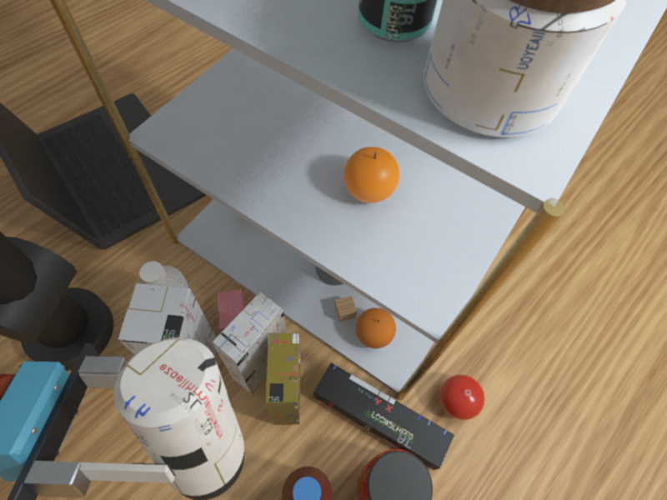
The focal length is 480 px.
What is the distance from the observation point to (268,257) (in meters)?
0.824

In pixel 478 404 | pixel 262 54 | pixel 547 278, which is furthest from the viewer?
pixel 547 278

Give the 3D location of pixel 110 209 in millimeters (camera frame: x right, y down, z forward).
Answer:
(-395, -72, 853)

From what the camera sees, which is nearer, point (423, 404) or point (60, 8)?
point (60, 8)

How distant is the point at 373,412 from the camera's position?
26.95 inches

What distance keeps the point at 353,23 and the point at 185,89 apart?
381mm

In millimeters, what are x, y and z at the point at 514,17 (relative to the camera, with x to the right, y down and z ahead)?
(85, -109, 227)

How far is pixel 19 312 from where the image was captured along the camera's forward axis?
22.56 inches

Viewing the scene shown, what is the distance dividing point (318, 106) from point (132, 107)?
0.510 metres

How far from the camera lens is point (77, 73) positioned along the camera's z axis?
3.354 feet

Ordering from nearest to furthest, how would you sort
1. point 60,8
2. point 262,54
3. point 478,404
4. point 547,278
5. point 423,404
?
point 262,54, point 60,8, point 478,404, point 423,404, point 547,278

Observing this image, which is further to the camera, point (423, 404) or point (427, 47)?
point (423, 404)

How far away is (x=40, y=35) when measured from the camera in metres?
1.073

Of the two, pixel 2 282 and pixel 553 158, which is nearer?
pixel 553 158

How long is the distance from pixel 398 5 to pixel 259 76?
401 mm

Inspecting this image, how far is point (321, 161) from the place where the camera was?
0.604m

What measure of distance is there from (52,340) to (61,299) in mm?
75

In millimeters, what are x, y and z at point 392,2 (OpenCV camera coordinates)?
(37, -157, 305)

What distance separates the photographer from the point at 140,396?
302mm

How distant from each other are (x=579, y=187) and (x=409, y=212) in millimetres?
538

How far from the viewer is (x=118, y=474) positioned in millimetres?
333

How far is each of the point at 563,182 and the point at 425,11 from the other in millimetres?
142

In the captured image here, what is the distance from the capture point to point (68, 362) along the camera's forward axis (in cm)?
70.4
